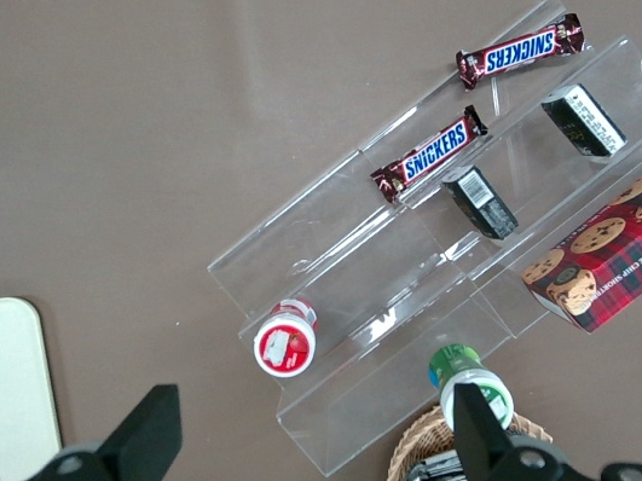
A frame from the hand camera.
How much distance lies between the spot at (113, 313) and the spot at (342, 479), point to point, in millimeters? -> 354 millimeters
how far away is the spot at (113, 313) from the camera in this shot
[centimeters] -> 61.1 centimeters
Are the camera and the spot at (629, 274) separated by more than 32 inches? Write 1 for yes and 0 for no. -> 0
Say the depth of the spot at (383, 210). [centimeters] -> 57.8 centimeters
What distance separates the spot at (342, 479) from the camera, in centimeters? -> 62.2 centimeters
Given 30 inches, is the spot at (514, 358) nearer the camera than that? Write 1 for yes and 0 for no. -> 1
